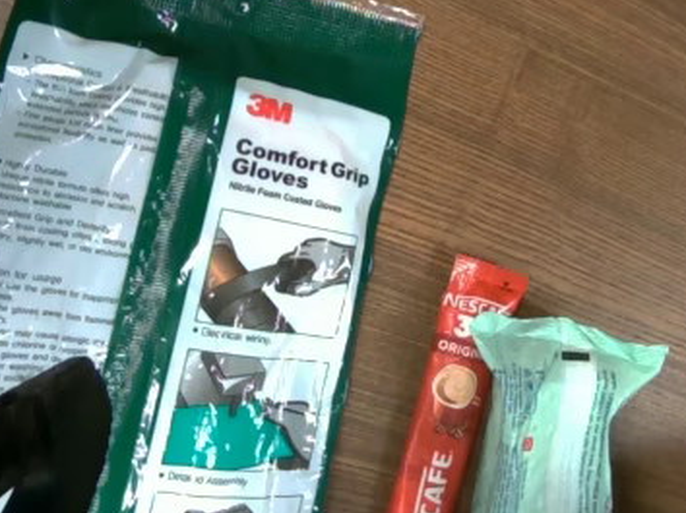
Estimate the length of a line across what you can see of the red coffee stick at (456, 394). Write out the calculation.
Actual size ≈ 2.6 cm
Opposite edges: (423, 383), (485, 404)
Apparent size = √((485 - 423)² + (404 - 383)²) = 65 px
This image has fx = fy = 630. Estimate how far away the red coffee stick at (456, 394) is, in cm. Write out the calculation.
Distance from the camera = focal length · actual size / apparent size = 630 · 2.6 / 65 = 25.2 cm
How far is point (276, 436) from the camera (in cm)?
21.8
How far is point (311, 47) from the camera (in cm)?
23.8
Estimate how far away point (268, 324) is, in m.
0.218
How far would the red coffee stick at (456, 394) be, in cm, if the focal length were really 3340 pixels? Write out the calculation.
Distance from the camera = focal length · actual size / apparent size = 3340 · 2.6 / 65 = 133.6 cm
